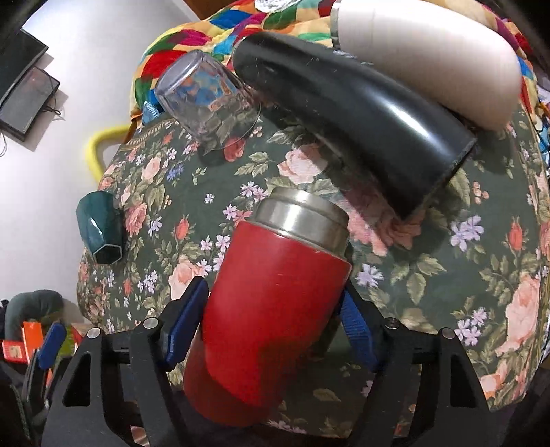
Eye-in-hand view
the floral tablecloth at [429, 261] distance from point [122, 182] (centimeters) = 41.0
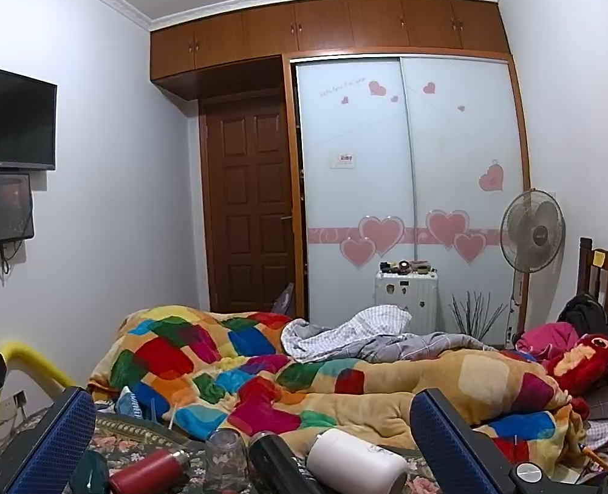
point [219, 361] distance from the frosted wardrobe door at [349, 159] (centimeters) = 164.1
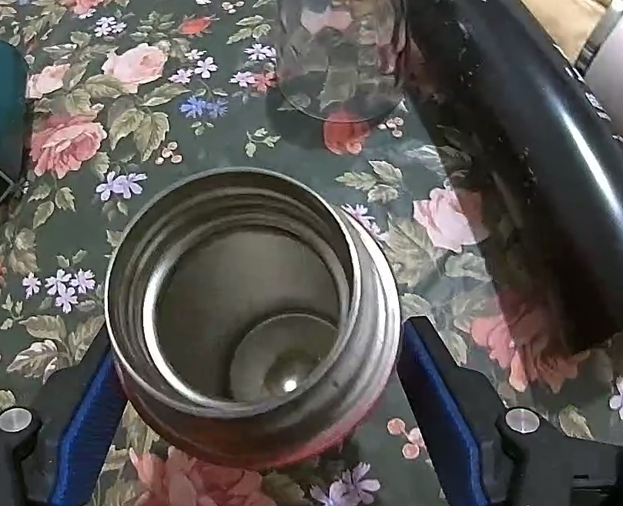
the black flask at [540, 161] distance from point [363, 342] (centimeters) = 12.6
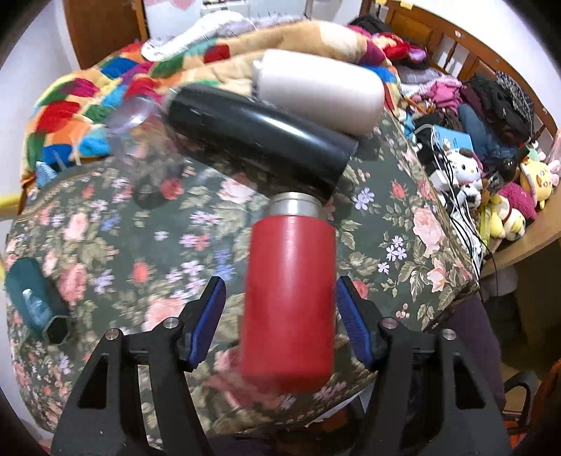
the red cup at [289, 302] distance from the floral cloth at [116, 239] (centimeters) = 18.6
